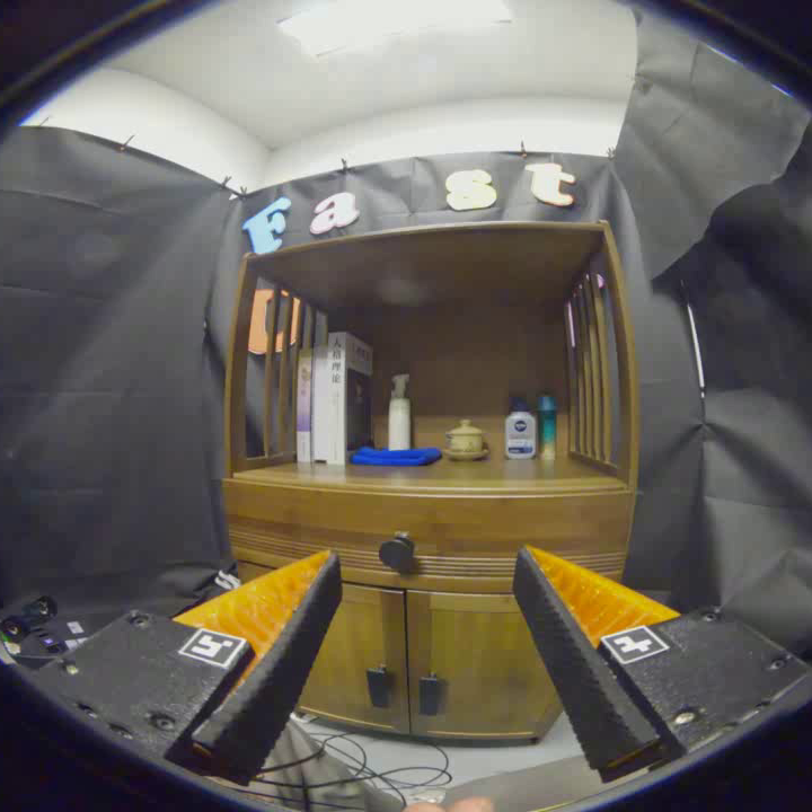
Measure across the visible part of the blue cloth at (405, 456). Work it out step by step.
True size ~ 15.6 cm
Opposite edges: (353, 456), (440, 457)
Apparent size = sqrt((440 - 353)**2 + (457 - 456)**2) = 87 px
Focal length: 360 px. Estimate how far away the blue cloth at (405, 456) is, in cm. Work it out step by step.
Depth = focal length * true size / apparent size = 360 * 15.6 / 87 = 64.6 cm
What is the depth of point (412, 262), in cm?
54.7
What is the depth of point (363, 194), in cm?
123.8
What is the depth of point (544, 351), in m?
0.724
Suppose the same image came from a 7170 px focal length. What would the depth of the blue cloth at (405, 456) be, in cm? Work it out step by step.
Depth = focal length * true size / apparent size = 7170 * 15.6 / 87 = 1285.7 cm
